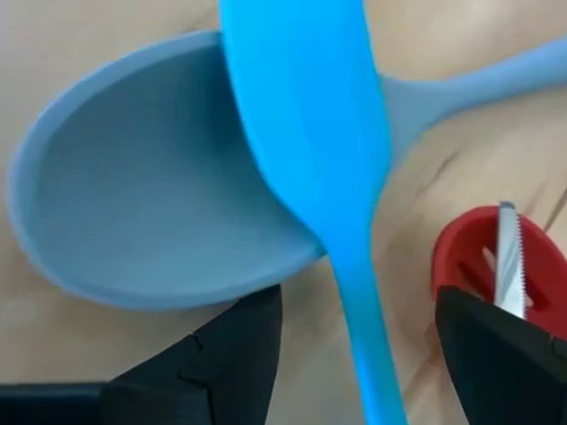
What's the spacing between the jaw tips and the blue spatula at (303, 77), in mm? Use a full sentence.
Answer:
The gap from the gripper tips to the blue spatula at (303, 77) is around 59 mm.
